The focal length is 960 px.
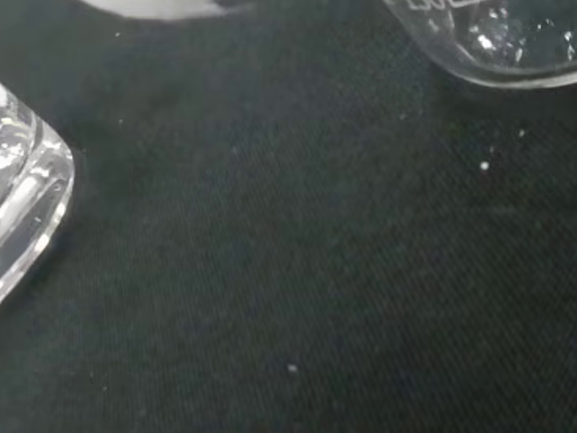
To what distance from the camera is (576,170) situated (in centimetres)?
12.0

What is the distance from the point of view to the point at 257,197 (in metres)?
0.164

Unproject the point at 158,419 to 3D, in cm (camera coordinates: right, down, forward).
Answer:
(-1.9, 2.9, 14.1)

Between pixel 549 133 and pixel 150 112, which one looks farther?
pixel 150 112

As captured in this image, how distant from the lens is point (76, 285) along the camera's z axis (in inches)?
7.21

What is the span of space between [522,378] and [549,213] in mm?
24

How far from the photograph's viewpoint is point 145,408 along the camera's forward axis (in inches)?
5.68

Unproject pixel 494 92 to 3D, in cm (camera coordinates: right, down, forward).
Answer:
(3.1, -1.9, 14.1)

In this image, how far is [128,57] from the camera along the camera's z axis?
0.812 feet

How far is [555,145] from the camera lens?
12.6 centimetres

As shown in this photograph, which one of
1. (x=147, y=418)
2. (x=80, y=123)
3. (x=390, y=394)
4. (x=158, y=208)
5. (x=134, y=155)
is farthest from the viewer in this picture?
(x=80, y=123)

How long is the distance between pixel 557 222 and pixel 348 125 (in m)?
0.053

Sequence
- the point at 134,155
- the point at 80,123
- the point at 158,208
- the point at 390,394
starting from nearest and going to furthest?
1. the point at 390,394
2. the point at 158,208
3. the point at 134,155
4. the point at 80,123

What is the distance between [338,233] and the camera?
0.143m

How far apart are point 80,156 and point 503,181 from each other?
0.403ft

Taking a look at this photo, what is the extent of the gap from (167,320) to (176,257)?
0.048 ft

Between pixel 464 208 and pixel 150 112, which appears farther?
pixel 150 112

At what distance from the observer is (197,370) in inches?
5.60

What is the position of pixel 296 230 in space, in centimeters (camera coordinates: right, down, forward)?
(0.1, 0.2, 15.0)

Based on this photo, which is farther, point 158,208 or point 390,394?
point 158,208

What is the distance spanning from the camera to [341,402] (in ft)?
0.393

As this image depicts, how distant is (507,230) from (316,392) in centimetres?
3.2

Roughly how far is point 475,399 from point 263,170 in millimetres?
73
